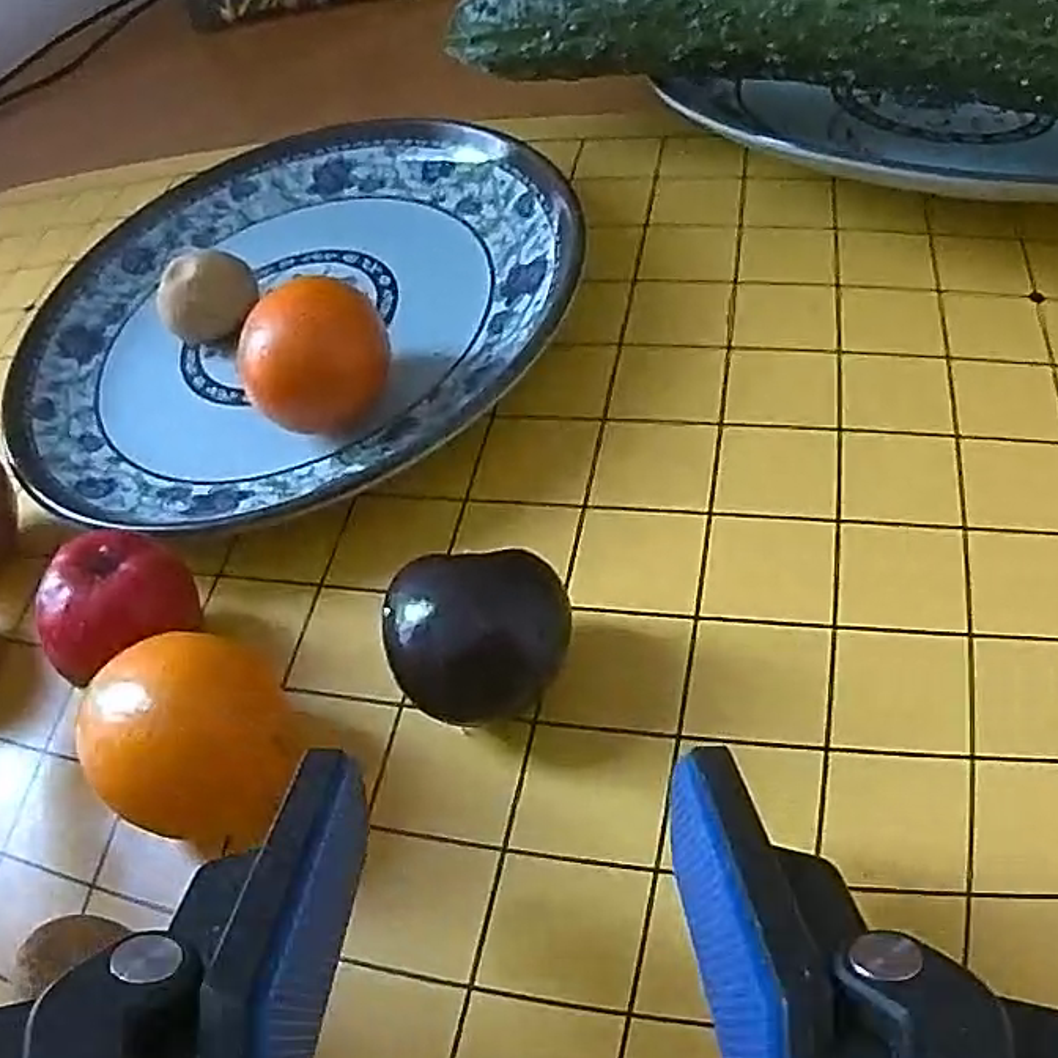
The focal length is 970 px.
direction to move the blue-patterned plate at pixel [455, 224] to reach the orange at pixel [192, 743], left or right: left
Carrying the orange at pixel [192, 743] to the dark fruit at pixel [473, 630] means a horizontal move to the right in the frame.
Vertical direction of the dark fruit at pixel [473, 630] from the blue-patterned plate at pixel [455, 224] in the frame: down
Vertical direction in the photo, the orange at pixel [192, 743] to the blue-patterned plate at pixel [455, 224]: up.
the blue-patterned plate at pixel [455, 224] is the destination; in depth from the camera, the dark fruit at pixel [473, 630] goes farther
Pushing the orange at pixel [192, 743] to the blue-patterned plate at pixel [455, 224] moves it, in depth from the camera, farther
